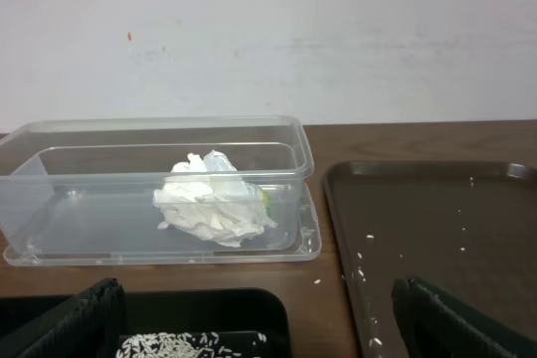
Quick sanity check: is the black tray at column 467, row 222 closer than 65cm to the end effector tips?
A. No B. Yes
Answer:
B
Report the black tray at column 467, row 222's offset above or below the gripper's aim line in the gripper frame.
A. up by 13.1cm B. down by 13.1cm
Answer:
B
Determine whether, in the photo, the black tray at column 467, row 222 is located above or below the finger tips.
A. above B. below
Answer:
A
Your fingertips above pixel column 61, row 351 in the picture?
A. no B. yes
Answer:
B
